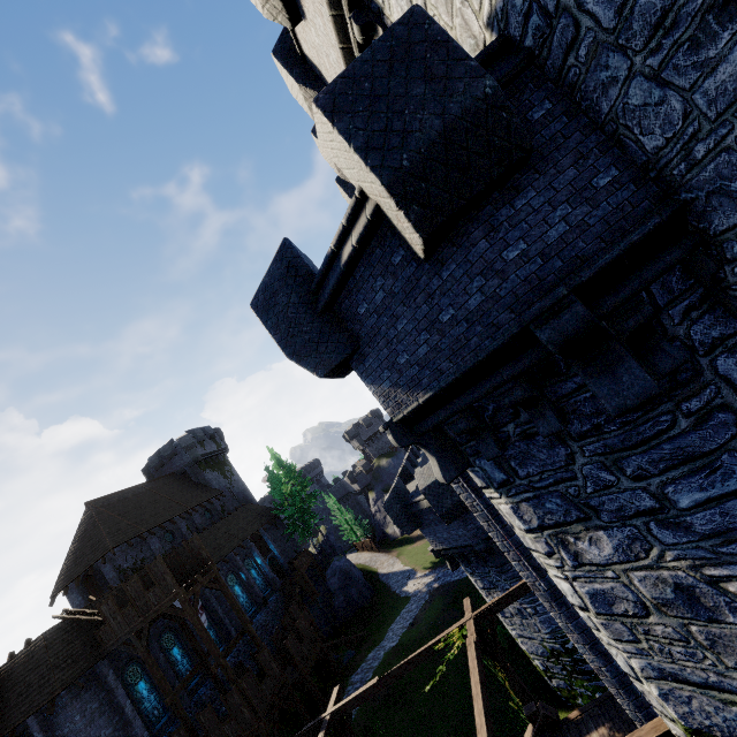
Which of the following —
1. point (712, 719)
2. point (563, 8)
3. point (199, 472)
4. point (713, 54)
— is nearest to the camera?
point (713, 54)

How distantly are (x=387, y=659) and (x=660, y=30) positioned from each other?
3271 cm

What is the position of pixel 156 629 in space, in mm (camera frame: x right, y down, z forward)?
(-14594, 17917, 25312)

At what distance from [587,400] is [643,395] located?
0.69 m

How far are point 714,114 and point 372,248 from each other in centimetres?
332

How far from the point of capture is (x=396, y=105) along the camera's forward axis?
352 centimetres

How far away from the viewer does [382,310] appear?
523 cm

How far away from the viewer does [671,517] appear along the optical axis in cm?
416

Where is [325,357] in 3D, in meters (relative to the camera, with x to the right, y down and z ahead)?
(-0.70, -0.18, 5.97)

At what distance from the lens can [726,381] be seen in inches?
150

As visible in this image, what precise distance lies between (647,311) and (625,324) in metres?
0.23

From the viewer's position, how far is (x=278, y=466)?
49.5 m

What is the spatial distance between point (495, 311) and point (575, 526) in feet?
11.0

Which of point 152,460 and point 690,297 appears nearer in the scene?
point 690,297

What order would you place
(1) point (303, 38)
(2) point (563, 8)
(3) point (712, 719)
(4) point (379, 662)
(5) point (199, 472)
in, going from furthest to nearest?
1. (5) point (199, 472)
2. (4) point (379, 662)
3. (1) point (303, 38)
4. (3) point (712, 719)
5. (2) point (563, 8)

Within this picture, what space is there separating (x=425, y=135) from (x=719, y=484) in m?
4.62

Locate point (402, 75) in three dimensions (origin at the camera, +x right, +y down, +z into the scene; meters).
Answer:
(0.32, -2.80, 3.52)

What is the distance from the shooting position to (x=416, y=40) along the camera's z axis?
138 inches

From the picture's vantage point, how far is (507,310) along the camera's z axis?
3.95m

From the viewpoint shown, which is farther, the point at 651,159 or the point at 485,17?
the point at 485,17

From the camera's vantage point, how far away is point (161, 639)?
82.8 ft

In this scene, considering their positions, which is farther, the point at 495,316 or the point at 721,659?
the point at 721,659

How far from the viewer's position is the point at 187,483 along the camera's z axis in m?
43.3
